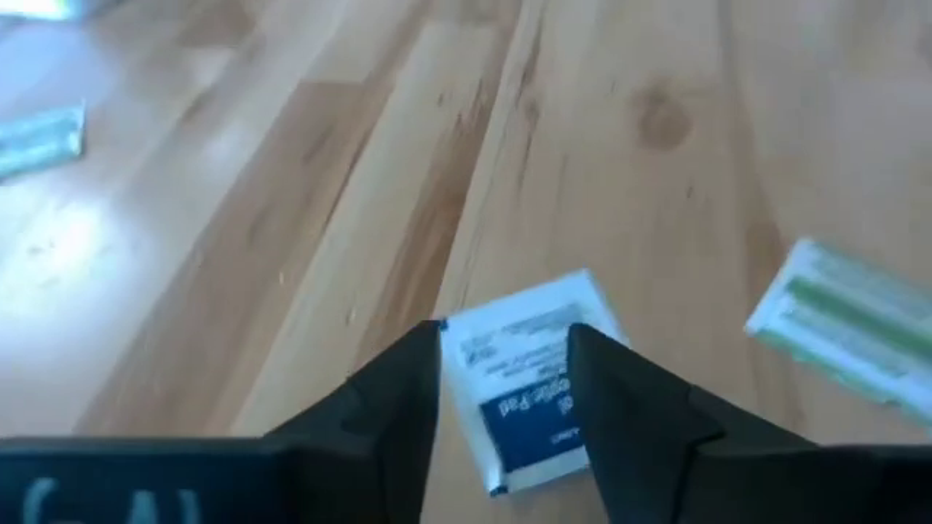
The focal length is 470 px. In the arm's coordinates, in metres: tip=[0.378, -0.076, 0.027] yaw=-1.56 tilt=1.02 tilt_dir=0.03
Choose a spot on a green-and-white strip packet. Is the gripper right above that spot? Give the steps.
Green-and-white strip packet: pixel (839, 313)
Spot straight below the gripper: (510, 383)
Error right in the picture ≈ 0.091 m
Error up in the picture ≈ 0.016 m
Picture right, in the arm's axes = (cos(yaw), sin(yaw)) = (cos(-1.56), sin(-1.56)) = (0.011, -1.000)
Picture up, in the arm's axes = (-sin(yaw), cos(yaw)) = (1.000, 0.011)
Move = error right · picture right + error up · picture up = 0.091 · (0.011, -1.000) + 0.016 · (1.000, 0.011) = (0.017, -0.091) m
Goal = tip + move = (0.378, -0.076) + (0.017, -0.091) = (0.395, -0.167) m
Distance to move = √(0.017² + (-0.091)²) = 0.093 m
Lined up (within 0.02 m)? 0.093 ≥ 0.02, so no
